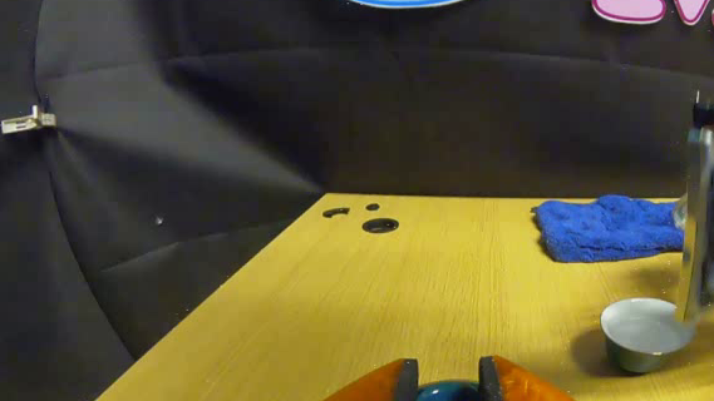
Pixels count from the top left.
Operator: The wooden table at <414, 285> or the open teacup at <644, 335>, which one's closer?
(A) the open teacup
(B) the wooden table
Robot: A
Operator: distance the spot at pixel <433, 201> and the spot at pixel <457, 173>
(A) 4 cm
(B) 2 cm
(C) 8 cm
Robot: C
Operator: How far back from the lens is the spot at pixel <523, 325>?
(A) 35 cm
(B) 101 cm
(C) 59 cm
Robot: A
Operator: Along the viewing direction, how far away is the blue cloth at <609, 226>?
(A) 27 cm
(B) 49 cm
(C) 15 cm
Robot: B
